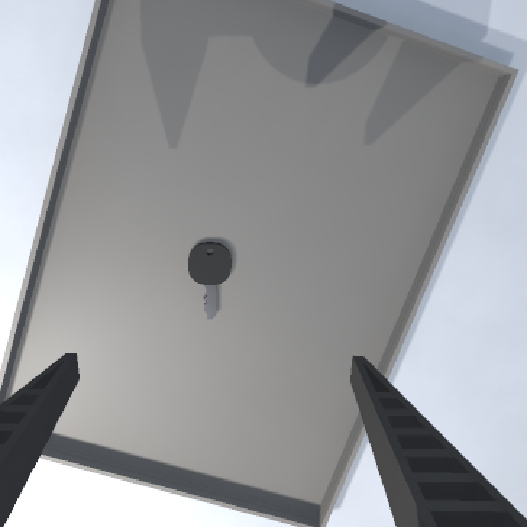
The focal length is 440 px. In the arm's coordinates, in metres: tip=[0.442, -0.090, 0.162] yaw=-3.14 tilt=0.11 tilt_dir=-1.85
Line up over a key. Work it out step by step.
Key: at (210, 271)
Where the gripper would land: (221, 270)
Gap right in the image ≈ -0.006 m
Gap up in the image ≈ 0.000 m
Image right, in the arm's axes = (cos(yaw), sin(yaw)) = (cos(-3.14), sin(-3.14)) = (-1.000, -0.002)
Image up, in the arm's axes = (-sin(yaw), cos(yaw)) = (0.002, -1.000)
Move = gap right * image right + gap up * image up = -0.006 * (-1.000, -0.002) + 0.000 * (0.002, -1.000) = (0.006, 0.000) m
New position = tip + move = (0.442, -0.090) + (0.006, 0.000) = (0.448, -0.090) m
Length of the move = sqrt(0.006^2 + 0.000^2) = 0.006 m
Already lined up (within 0.02 m)? 0.006 < 0.02, so yes
